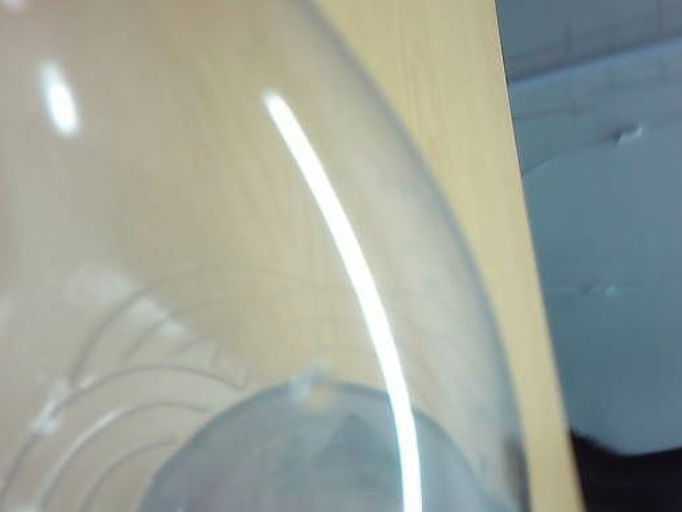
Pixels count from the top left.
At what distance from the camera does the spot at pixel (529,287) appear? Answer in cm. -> 58.2 centimeters.
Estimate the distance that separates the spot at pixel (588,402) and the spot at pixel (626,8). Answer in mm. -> 1073 millimeters.
